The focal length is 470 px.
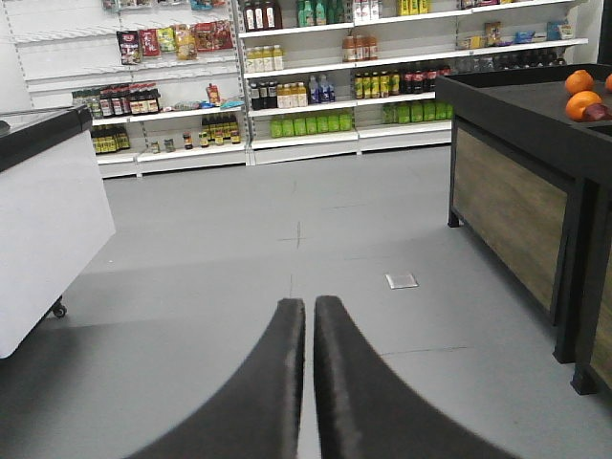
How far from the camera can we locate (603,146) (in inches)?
40.48

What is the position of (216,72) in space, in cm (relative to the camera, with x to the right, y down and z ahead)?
(-74.5, -122.6, 409.3)

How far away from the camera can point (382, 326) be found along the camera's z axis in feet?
5.68

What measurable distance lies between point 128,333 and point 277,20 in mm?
2852

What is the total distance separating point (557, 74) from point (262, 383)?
257.8cm

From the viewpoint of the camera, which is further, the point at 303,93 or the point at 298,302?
the point at 303,93

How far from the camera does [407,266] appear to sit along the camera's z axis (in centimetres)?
213.7

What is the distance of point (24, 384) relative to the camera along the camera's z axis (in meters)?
1.62

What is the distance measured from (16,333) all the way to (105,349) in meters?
0.54

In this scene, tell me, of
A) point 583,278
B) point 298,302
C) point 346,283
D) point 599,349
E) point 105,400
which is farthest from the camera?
point 346,283

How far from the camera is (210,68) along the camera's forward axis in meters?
4.08

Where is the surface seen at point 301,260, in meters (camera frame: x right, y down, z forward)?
(-0.008, 0.224, 2.288)

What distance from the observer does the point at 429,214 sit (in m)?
2.66

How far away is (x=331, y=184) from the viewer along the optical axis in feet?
11.00

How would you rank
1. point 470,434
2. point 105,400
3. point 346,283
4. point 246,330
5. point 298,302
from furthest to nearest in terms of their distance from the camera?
point 346,283, point 246,330, point 105,400, point 298,302, point 470,434

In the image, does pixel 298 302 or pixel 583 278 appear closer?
pixel 298 302

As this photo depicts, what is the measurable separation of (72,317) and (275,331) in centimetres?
216.4

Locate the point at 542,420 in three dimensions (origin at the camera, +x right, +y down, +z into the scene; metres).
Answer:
(0.637, 0.549, 1.270)

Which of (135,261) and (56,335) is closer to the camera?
(56,335)

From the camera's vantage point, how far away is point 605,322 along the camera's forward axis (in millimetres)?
1166

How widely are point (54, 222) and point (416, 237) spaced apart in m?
1.63

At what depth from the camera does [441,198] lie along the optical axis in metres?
2.88

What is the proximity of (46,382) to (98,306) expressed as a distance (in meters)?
0.47
